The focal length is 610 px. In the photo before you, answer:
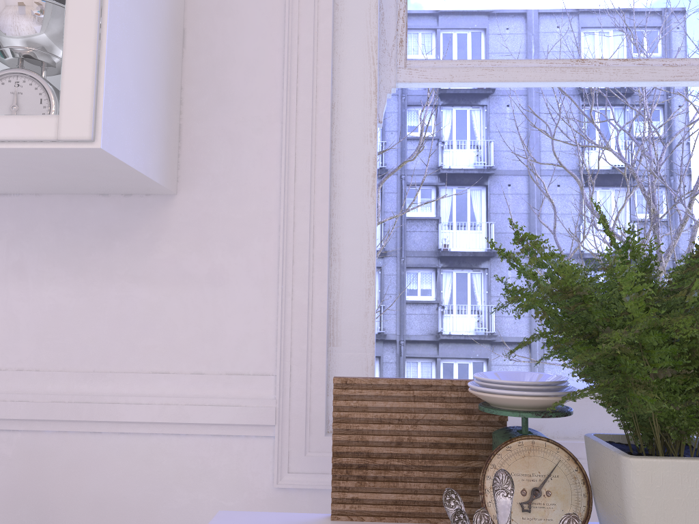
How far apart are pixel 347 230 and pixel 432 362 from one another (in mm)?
3384

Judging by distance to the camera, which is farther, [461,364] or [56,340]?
[461,364]

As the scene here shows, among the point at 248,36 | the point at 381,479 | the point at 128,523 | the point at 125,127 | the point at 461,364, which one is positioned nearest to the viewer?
the point at 381,479

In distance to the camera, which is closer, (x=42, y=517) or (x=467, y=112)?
(x=42, y=517)

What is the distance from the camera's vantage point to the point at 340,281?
1.40 m

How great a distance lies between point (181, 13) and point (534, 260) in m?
1.08

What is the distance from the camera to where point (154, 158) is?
4.13 ft

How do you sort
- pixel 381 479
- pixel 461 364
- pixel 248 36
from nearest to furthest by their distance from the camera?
pixel 381 479 → pixel 248 36 → pixel 461 364

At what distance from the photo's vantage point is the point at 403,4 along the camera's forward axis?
1.56 m

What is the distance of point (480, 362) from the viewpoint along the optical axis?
15.1 ft

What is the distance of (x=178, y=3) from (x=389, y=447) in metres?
1.09

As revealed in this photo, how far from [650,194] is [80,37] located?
2765 millimetres

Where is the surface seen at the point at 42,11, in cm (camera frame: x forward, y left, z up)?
(103, 52, 43)

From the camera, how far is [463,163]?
4757 millimetres

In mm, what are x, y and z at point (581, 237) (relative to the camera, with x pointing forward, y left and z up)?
(4657, -1788, 192)

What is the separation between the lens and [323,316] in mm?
1358

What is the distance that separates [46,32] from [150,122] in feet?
0.84

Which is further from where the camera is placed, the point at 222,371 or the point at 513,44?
the point at 513,44

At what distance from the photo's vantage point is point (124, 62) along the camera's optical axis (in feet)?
3.63

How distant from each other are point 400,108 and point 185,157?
363cm

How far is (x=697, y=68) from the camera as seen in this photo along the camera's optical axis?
150 cm

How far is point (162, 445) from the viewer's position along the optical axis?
1349mm

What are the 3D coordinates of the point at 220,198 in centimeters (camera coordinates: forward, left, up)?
(139, 30, 15)
